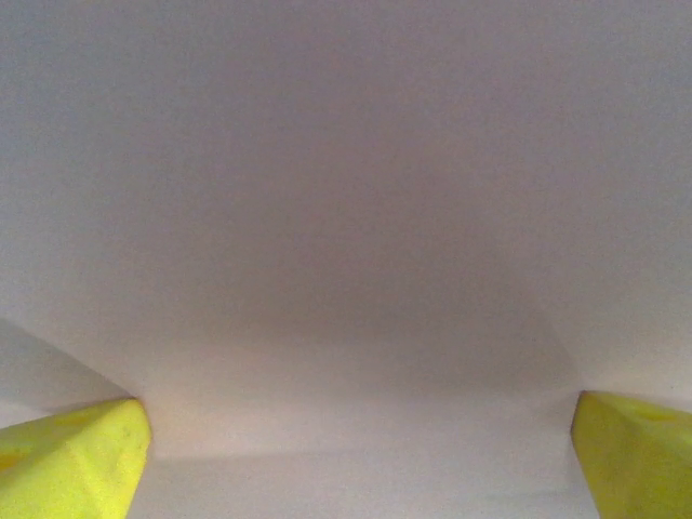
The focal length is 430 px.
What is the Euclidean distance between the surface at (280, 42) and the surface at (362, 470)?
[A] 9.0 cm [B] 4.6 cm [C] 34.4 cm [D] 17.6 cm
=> [A] 9.0 cm
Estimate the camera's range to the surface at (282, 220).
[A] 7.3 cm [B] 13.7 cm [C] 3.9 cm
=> [A] 7.3 cm
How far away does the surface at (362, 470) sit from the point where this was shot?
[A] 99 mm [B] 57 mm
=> [A] 99 mm
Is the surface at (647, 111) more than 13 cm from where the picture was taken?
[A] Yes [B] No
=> [B] No
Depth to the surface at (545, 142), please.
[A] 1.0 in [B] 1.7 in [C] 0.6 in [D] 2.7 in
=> [D] 2.7 in
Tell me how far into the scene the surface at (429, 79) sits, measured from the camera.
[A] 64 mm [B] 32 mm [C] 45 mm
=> [A] 64 mm
